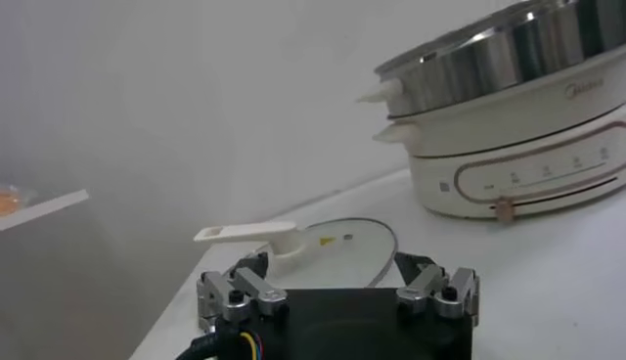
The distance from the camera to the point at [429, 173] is 41.6 cm.
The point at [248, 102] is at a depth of 72.9 cm.
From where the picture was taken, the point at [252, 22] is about 68.7 cm away.
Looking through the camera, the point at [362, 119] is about 74.2 cm away.
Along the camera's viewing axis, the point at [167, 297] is 84.6 cm out.
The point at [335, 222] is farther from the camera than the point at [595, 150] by 26.2 cm.
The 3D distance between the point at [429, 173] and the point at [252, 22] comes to 51.5 cm.
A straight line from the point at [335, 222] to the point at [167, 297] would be 55.5 cm long.
